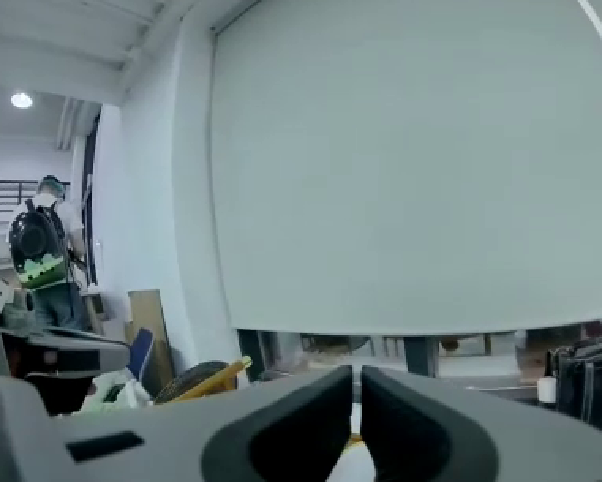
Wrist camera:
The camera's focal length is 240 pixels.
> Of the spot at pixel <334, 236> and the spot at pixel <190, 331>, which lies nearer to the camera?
Going with the spot at pixel <334, 236>.
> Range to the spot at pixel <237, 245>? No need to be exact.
The camera is 45 inches from the spot at pixel <237, 245>.
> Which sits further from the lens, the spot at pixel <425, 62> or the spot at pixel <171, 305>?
That's the spot at pixel <171, 305>.
